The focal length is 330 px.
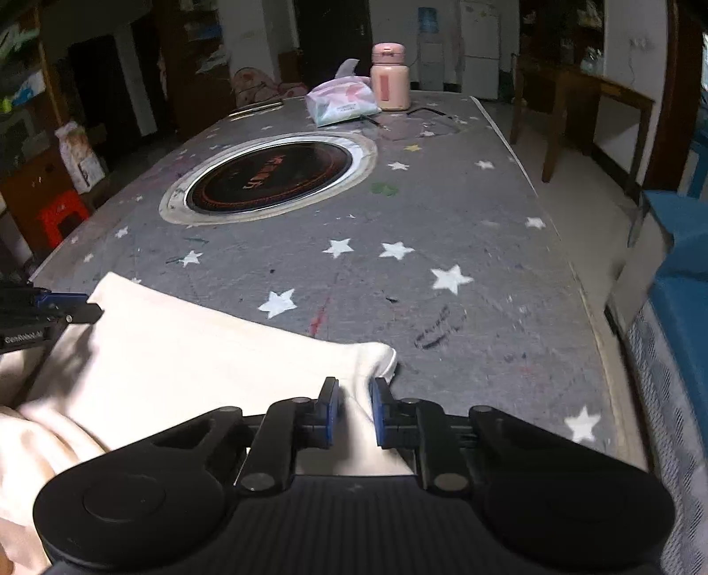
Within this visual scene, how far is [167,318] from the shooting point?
0.721ft

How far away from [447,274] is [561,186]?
208.8 centimetres

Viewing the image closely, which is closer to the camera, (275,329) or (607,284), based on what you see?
(275,329)

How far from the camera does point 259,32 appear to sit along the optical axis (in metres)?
2.770

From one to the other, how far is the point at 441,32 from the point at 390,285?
15.358 ft

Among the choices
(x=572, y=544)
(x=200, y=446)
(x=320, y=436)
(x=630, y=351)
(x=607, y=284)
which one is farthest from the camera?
(x=607, y=284)

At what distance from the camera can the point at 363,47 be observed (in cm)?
346.6

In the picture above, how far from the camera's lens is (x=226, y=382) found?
0.177m

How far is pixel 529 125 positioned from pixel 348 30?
2.746 m

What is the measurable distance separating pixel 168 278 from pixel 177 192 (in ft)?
0.746

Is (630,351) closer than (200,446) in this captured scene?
No

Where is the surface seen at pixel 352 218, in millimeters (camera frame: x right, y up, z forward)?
(-1, 81, 297)

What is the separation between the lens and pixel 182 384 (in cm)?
17.9

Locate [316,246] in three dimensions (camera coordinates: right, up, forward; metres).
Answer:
(-0.031, 0.050, 0.271)

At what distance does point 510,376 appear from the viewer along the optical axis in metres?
0.170

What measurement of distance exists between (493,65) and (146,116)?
476.5 centimetres

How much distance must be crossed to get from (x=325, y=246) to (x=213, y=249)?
110mm

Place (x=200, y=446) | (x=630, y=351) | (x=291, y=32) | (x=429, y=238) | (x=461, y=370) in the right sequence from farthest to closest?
1. (x=291, y=32)
2. (x=630, y=351)
3. (x=429, y=238)
4. (x=461, y=370)
5. (x=200, y=446)

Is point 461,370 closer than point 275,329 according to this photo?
Yes

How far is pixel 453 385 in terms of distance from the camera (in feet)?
0.562

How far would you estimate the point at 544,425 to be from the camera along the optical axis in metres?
0.146

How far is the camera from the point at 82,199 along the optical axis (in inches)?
55.92

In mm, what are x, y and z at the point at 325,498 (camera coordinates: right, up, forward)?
(-5, -35, 53)
